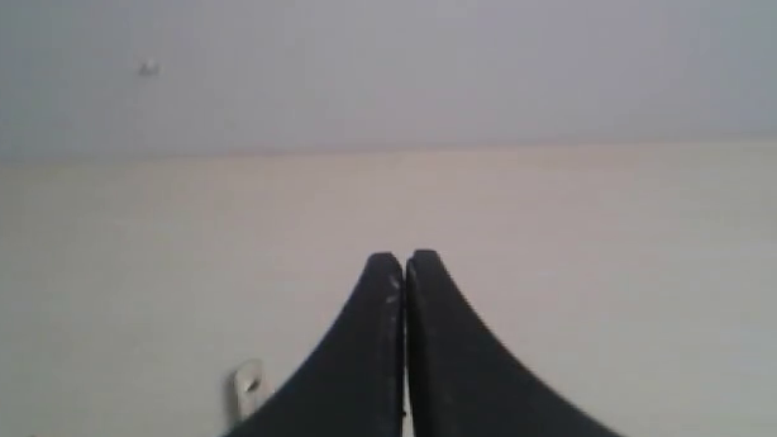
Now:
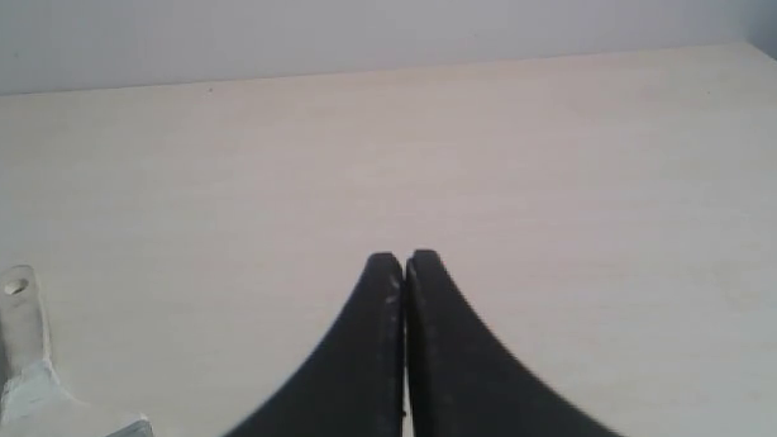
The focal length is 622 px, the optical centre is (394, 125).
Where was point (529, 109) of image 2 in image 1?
[706, 212]
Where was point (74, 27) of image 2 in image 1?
[278, 108]
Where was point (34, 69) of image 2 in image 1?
[245, 140]
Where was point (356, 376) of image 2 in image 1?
on the gripper
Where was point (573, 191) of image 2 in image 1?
[753, 325]
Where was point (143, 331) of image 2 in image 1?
hidden
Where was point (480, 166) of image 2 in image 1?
[652, 282]
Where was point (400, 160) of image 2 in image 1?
[570, 266]
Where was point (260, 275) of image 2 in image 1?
hidden
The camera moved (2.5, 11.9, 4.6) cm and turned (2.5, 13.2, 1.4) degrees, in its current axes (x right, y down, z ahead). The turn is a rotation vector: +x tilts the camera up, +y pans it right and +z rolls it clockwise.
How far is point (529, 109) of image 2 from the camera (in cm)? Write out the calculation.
Same point in image 1: (706, 212)
Lens distortion: small
Corrected for the turn = (706, 212) rotated by (-2.5, -13.2, -1.4) degrees = (546, 226)
Parallax in y = 226 - 109 = 117 px
Pixels from centre = 226 - 125 = 101 px
Depth = (focal length * move down - pixels from centre * move ahead) / parallax = (622 * 11.9 - 101 * 4.6) / 117 = (7401.8 - 464.6) / 117 = 6937.2 / 117 = 59.3 cm
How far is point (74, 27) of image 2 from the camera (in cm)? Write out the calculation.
Same point in image 1: (278, 108)
Lens distortion: small
Corrected for the turn = (278, 108) rotated by (-2.5, -13.2, -1.4) degrees = (120, 140)
Parallax in y = 140 - 27 = 113 px
Pixels from centre = 140 - 125 = 15 px
Depth = (focal length * move down - pixels from centre * move ahead) / parallax = (622 * 11.9 - 15 * 4.6) / 113 = (7401.8 - 69) / 113 = 7332.8 / 113 = 64.9 cm
